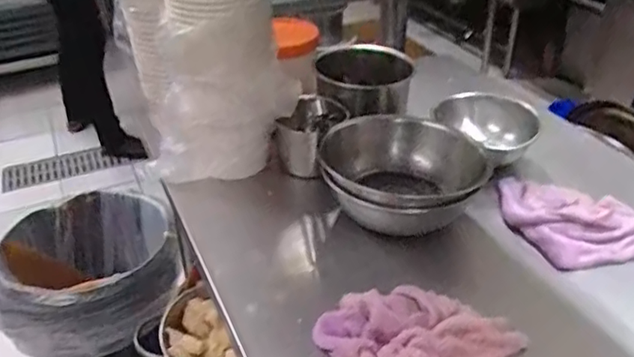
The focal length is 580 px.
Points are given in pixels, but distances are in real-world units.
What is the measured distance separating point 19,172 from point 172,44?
205.2 cm

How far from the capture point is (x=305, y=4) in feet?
5.74

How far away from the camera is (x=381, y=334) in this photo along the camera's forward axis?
0.61 m

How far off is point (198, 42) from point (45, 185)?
2007mm

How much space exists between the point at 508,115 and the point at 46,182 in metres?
2.17

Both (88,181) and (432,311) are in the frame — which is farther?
(88,181)

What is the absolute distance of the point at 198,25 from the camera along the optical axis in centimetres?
77.5

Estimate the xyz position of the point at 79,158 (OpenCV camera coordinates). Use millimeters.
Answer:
(-1050, -88, 2577)

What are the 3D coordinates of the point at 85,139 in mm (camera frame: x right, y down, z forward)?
(-1082, -184, 2733)

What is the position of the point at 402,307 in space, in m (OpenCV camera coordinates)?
(0.093, 0.141, 0.636)

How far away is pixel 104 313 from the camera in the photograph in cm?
115.2

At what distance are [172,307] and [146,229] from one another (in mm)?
564

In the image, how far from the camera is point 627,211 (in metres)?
0.81

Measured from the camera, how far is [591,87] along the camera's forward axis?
2.14 metres

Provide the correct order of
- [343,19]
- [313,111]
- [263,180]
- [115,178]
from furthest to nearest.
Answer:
[115,178] > [343,19] > [263,180] > [313,111]

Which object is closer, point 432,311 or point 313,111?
point 432,311

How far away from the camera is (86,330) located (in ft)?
3.78

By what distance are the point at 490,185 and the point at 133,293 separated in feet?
2.38

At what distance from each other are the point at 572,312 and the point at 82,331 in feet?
2.95

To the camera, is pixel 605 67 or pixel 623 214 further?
pixel 605 67

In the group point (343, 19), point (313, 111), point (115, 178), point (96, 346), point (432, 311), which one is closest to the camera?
point (432, 311)

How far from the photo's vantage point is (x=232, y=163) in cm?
89.1

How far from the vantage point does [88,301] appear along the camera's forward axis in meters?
1.14
